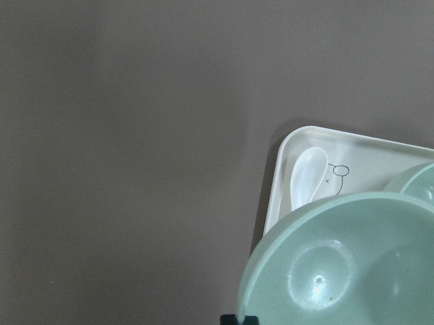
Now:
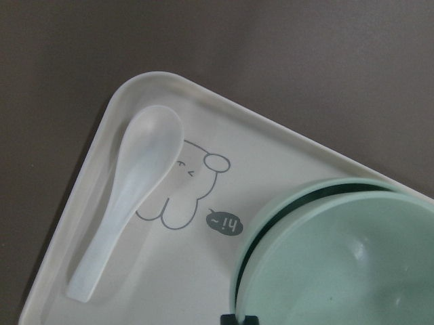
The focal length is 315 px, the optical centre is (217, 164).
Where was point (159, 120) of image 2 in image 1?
[312, 155]
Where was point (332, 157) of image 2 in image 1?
[407, 149]
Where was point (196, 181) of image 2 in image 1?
[331, 185]
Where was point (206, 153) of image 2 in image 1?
[334, 166]
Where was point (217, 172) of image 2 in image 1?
[342, 176]
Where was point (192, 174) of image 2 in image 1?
[328, 181]
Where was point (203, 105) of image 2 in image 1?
[327, 138]
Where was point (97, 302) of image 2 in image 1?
hidden
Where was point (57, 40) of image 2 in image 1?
[238, 123]
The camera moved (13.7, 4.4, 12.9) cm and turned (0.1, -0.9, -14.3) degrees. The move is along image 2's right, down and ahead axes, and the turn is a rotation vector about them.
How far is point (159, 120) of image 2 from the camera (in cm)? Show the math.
In image 1: (312, 155)
Lens distortion: small
Without the rotation = (312, 155) rotated by (-0.1, 0.9, 14.3) degrees = (317, 180)
Parallax in x = 317 - 159 = 158 px
Pixels from centre = 317 - 217 = 100 px
Depth = (focal length * move right - pixels from centre * move ahead) / parallax = (315 * 13.7 - 100 * 12.9) / 158 = (4315.5 - 1290) / 158 = 3025.5 / 158 = 19.1 cm
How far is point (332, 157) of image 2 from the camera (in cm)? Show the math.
In image 1: (407, 149)
Lens distortion: small
Without the rotation = (407, 149) rotated by (-0.1, 0.9, 14.3) degrees = (411, 198)
Parallax in x = 411 - 332 = 79 px
Pixels from centre = 411 - 217 = 194 px
Depth = (focal length * move right - pixels from centre * move ahead) / parallax = (315 * 13.7 - 194 * 12.9) / 79 = (4315.5 - 2502.6) / 79 = 1812.9 / 79 = 22.9 cm
